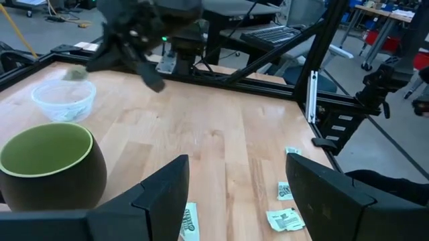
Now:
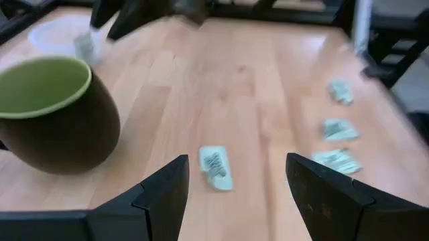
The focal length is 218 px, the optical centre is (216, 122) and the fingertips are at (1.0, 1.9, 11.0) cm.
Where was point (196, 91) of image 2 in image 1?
[175, 150]
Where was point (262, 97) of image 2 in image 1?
[230, 159]
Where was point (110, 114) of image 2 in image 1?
[102, 172]
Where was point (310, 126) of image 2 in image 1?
[267, 186]
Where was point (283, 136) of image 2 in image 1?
[245, 195]
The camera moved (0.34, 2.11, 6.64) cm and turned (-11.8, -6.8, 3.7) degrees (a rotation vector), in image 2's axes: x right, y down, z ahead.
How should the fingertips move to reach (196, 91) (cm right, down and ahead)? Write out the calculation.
Same point in image 1: (175, 150)
Lens distortion: small
Without the rotation = (175, 150) rotated by (11.8, 6.8, -3.7) degrees = (202, 107)
Disparity in y = 107 - 91 = 16 px
Pixels from centre = 107 - 122 = -15 px
Depth = (focal length * move down - pixels from centre * move ahead) / disparity = (218 * 2.11 - (-15) * 6.64) / 16 = (459.98 - (-99.6)) / 16 = 559.58 / 16 = 35.0 cm
Right of the camera = (x - centre x) * depth / focal length = (196 - 216) * 35.0 / 218 = -3.2 cm
Down from the camera = (y - centre y) * depth / focal length = (91 - 122) * 35.0 / 218 = -5.0 cm
Offset = (right, down, depth) - fingertips = (-3.2, -5.0, 35.0) - (1.0, 1.9, 11.0) = (-4.2, -6.9, 24.0) cm
Would the fingertips close on that exact spot? no
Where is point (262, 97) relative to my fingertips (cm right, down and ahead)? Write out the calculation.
Same point in image 1: (230, 159)
Lens distortion: small
Without the rotation = (230, 159) rotated by (11.8, 6.8, -3.7) degrees = (257, 112)
Disparity in y = 112 - 97 = 15 px
Pixels from centre = 112 - 122 = -10 px
Depth = (focal length * move down - pixels from centre * move ahead) / disparity = (218 * 2.11 - (-10) * 6.64) / 15 = (459.98 - (-66.4)) / 15 = 526.38 / 15 = 35.1 cm
Right of the camera = (x - centre x) * depth / focal length = (262 - 216) * 35.1 / 218 = 7.4 cm
Down from the camera = (y - centre y) * depth / focal length = (97 - 122) * 35.1 / 218 = -4.0 cm
Offset = (right, down, depth) - fingertips = (7.4, -4.0, 35.1) - (1.0, 1.9, 11.0) = (6.4, -5.9, 24.1) cm
Would the fingertips close on that exact spot? no
